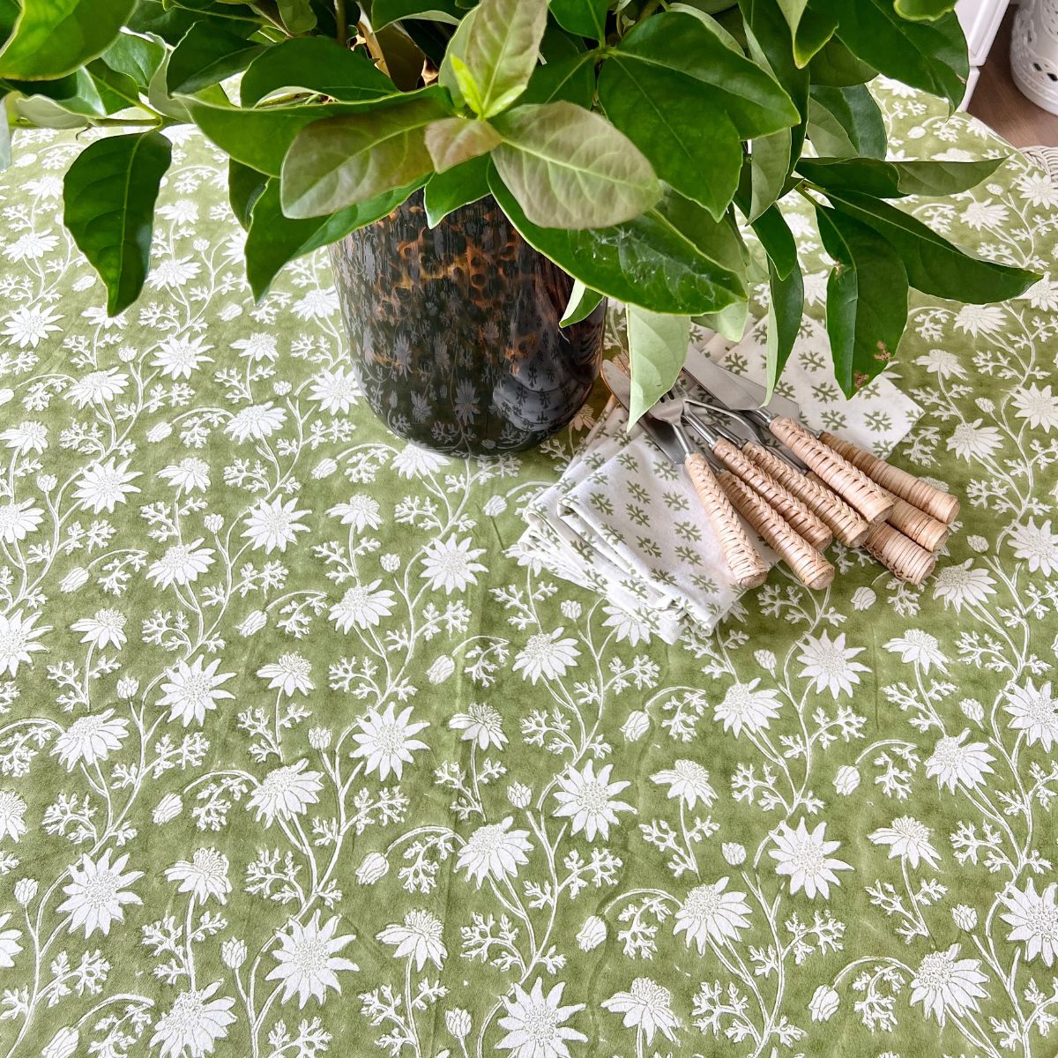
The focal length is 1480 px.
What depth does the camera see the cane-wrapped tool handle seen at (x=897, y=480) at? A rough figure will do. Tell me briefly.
Approximately 41 inches.
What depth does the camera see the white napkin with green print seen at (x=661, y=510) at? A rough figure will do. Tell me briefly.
Approximately 41 inches.
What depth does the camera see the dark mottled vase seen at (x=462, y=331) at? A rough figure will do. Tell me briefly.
Approximately 37 inches.
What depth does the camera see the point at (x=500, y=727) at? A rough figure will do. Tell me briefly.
Approximately 39 inches.
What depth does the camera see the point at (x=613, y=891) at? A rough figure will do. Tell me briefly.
Approximately 36 inches.
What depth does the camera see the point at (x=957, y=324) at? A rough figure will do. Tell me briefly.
Approximately 46 inches.
